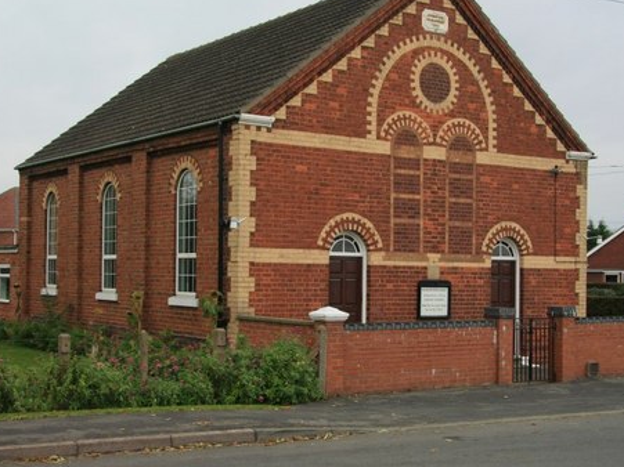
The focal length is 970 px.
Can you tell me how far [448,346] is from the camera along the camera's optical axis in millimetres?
17921

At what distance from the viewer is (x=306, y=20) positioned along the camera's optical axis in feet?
79.9

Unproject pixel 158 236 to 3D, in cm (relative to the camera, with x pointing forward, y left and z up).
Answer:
(2271, 360, -8)

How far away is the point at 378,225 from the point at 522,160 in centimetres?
467

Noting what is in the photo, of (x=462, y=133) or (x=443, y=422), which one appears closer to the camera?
(x=443, y=422)

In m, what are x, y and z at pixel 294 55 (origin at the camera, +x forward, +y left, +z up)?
(21.37, 0.40, 3.91)

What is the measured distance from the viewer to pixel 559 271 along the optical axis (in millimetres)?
24158

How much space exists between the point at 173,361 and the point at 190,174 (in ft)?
22.3

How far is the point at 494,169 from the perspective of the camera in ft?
75.6

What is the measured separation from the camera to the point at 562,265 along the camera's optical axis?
24.2 meters

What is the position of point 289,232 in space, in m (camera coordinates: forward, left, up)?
(19.90, 0.45, 0.01)

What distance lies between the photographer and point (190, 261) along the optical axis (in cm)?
2146

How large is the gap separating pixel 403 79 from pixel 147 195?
6594 millimetres

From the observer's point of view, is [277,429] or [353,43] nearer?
[277,429]

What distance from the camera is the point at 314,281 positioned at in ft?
66.4

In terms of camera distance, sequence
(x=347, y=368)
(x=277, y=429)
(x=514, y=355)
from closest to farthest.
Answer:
(x=277, y=429) < (x=347, y=368) < (x=514, y=355)

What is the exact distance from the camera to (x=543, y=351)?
788 inches

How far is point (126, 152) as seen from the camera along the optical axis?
24.0 m

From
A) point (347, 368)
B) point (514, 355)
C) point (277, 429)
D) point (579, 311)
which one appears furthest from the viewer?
point (579, 311)

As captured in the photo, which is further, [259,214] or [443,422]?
[259,214]

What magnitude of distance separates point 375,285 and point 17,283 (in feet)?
44.5

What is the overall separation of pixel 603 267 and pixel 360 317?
49.7 meters

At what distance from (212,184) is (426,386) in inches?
249
